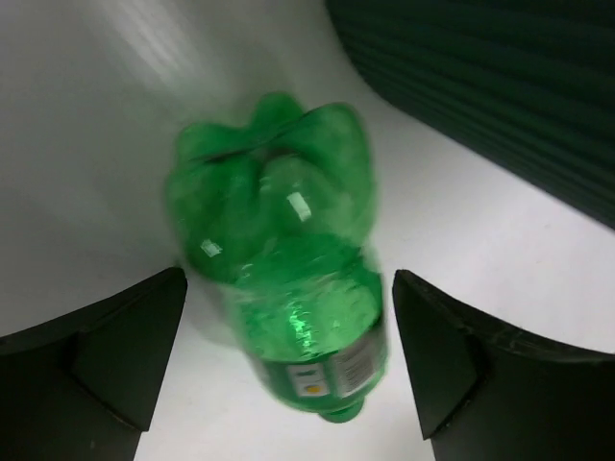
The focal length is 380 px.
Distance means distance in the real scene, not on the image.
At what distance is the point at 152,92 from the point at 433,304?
0.101 meters

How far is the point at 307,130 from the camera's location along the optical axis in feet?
0.346

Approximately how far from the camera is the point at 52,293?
0.129 meters

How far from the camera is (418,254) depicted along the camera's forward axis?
219mm

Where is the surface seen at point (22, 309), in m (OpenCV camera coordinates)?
(-0.095, 0.026, 0.127)

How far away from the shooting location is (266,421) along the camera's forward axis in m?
0.237

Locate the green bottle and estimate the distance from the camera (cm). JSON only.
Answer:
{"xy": [283, 288], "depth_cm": 10.9}

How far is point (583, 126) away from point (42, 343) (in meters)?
0.106

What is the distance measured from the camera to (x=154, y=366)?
120mm

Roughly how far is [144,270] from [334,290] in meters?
0.074

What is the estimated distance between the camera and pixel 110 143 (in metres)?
0.113

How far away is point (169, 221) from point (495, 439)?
11.4 centimetres

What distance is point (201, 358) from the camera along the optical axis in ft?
0.590

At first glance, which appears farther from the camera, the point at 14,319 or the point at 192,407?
the point at 192,407

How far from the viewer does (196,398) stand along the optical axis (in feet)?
0.635

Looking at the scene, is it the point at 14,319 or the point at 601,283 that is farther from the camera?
the point at 601,283

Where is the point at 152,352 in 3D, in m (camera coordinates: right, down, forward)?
(-0.046, 0.037, 0.118)

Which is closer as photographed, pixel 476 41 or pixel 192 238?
pixel 476 41
